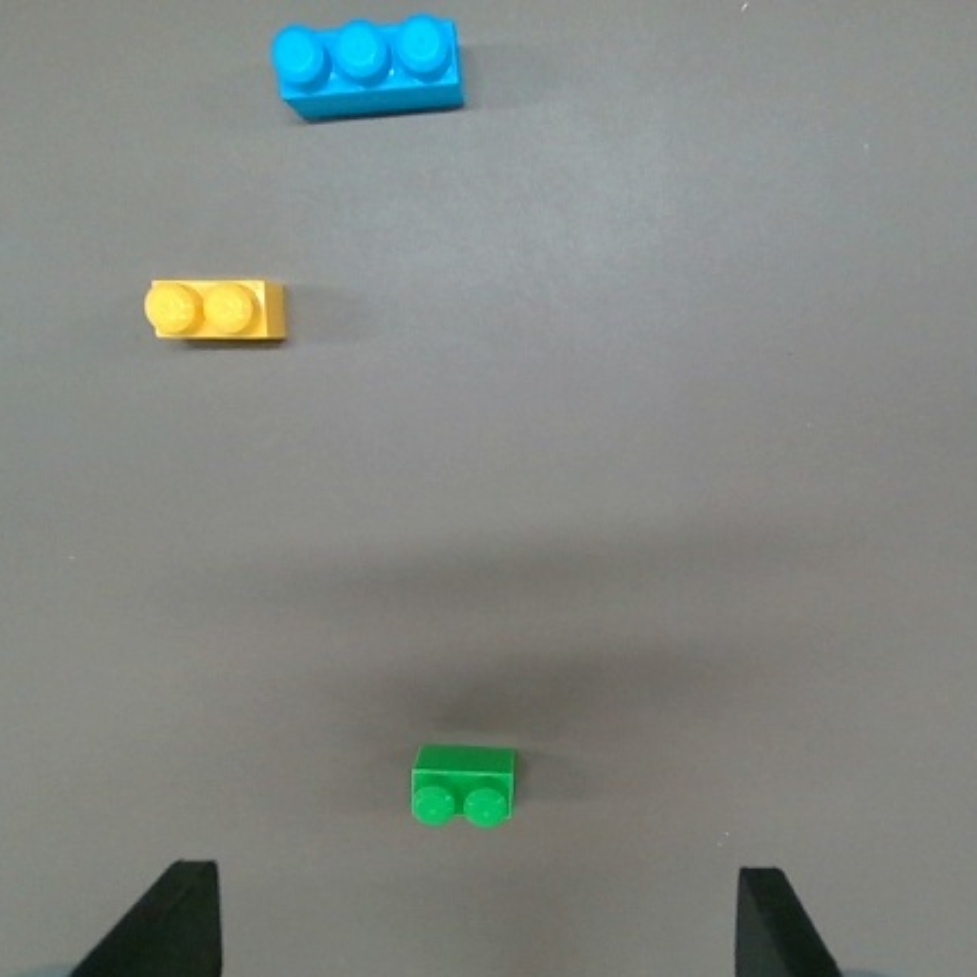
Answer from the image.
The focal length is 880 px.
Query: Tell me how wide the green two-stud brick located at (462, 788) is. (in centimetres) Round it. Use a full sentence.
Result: The true width of the green two-stud brick located at (462, 788) is 6 cm.
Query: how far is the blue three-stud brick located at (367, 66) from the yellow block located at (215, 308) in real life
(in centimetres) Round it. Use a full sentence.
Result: As the crow flies, the yellow block to the blue three-stud brick located at (367, 66) is 15 cm.
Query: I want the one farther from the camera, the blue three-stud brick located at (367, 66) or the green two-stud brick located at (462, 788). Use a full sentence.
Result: As for the blue three-stud brick located at (367, 66) and the green two-stud brick located at (462, 788), the farther away is the green two-stud brick.
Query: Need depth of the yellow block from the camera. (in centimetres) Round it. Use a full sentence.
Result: From the viewpoint of this photo, the yellow block is 47 cm away.
